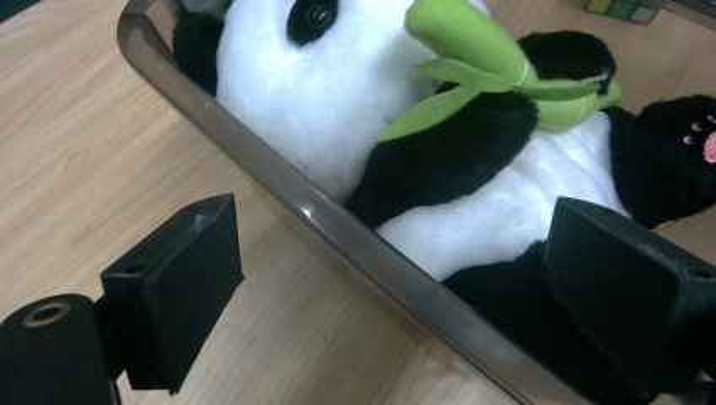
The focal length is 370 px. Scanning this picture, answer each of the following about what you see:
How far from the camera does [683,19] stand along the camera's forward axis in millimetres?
321

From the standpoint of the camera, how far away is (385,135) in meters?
0.126

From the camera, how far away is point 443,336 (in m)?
0.086

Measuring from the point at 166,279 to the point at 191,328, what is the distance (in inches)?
0.58

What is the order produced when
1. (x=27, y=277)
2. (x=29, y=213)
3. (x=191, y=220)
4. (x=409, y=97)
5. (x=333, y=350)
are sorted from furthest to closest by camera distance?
(x=29, y=213) > (x=27, y=277) > (x=333, y=350) > (x=409, y=97) > (x=191, y=220)

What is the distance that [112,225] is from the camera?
242 millimetres

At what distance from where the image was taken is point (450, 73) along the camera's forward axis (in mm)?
114

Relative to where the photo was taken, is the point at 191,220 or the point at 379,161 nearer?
the point at 191,220

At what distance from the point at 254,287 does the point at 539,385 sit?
0.175m

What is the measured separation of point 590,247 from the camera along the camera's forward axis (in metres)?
0.077

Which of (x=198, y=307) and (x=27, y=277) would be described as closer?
(x=198, y=307)

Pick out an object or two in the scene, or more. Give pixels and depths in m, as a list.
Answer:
- panda (338, 108): 0.132 m

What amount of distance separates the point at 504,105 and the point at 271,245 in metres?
0.166

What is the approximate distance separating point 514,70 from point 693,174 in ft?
0.277

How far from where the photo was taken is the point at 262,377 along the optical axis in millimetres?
199

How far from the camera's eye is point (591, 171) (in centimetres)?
14.5

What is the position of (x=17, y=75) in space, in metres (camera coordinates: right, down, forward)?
(-0.288, -0.108, 0.309)

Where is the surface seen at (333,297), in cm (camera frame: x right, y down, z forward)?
(-1.5, 5.6, 21.8)
